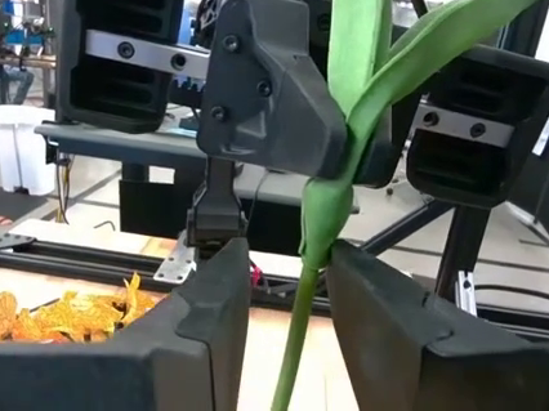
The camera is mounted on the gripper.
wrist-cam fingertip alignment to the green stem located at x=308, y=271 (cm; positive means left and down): (-0.5, +0.3)
